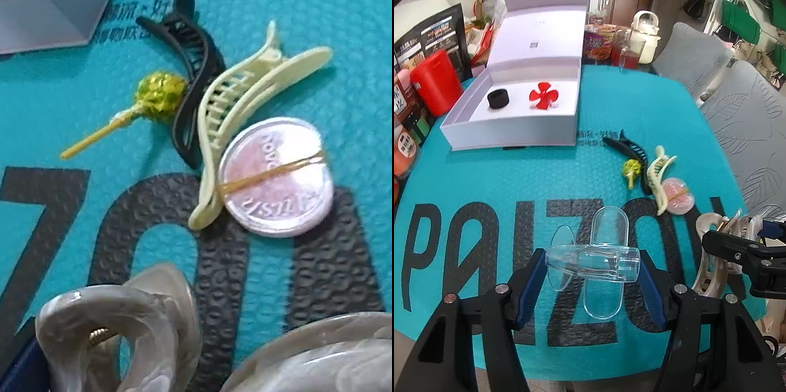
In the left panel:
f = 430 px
real distance pixel (x=165, y=46) to pixel (x=125, y=238):
11.5 cm
pixel (x=286, y=206) camera depth:
17.8 cm
lens-to-pixel (x=322, y=282) distance:
17.4 cm
pixel (x=75, y=273)–pixel (x=286, y=206) distance:
11.4 cm
range pixel (x=106, y=140) to pixel (x=322, y=282):
13.8 cm
depth to pixel (x=106, y=140):
23.6 cm
pixel (x=125, y=238) distance to camera:
21.3 cm
depth to pixel (x=165, y=46):
24.5 cm
